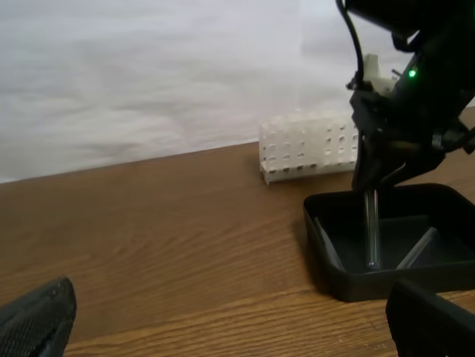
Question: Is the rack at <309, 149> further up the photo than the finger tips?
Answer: yes

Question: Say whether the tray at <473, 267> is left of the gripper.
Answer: no

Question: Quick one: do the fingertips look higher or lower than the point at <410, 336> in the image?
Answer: higher

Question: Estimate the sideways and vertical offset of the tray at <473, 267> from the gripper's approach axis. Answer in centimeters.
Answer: 21.8 cm to the right / 12.5 cm down

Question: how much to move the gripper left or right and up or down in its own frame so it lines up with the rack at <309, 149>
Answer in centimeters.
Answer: 11.1 cm to the right / 10.2 cm down

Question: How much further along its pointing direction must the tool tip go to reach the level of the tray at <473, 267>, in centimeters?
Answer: 15.9 cm

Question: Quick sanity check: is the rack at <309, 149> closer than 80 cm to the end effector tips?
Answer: yes

